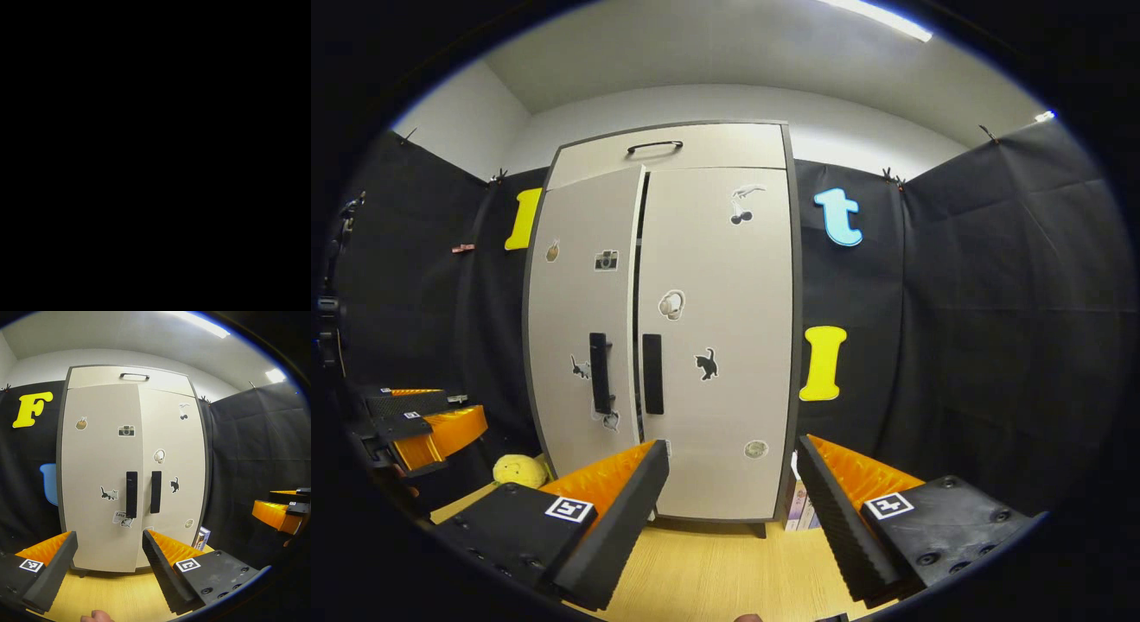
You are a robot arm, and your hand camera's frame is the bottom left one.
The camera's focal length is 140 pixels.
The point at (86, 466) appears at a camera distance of 0.324 m.
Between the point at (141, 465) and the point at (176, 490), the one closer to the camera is the point at (141, 465).
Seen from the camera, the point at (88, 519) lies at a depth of 0.324 m.
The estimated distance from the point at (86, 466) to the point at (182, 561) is 0.330 m.
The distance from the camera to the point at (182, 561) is 0.075 m.
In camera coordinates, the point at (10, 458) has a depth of 0.486 m.
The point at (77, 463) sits 0.322 m from the camera.
